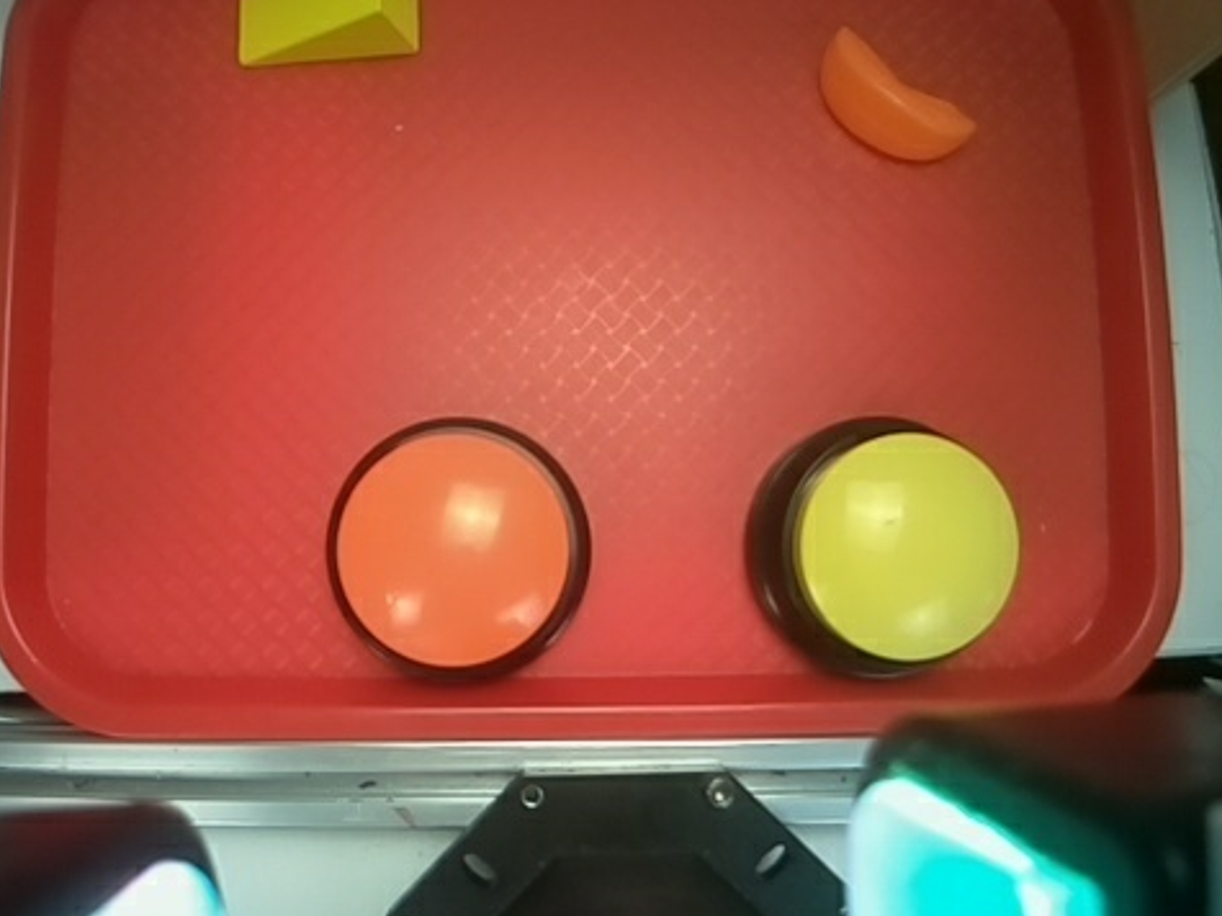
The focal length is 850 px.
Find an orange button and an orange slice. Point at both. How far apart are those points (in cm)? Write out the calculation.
Orange button: at (454, 544), depth ≈ 25.4 cm
Orange slice: at (888, 96), depth ≈ 28.4 cm
Difference across the image ≈ 21.2 cm
Depth difference = 28.4 − 25.4 = 3.0 cm
Distance = √(difference across the image² + depth difference²) = √(21.2² + 3.0²) = 21.4 cm
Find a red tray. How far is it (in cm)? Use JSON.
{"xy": [541, 307], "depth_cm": 29.4}
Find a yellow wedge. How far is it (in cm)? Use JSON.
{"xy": [330, 6], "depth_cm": 28.6}
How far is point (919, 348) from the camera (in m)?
0.294
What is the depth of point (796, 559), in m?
0.261
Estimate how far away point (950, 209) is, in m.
0.297
